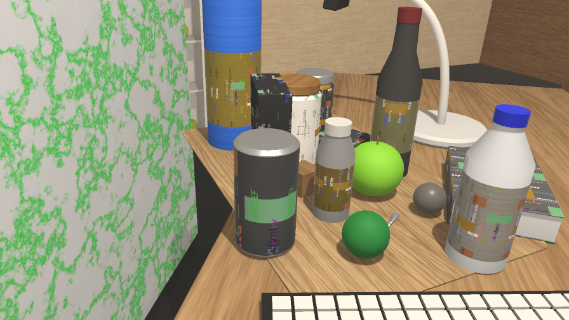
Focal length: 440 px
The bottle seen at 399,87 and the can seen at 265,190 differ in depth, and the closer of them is the can.
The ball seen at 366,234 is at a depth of 436 mm.
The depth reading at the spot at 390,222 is 516 mm.
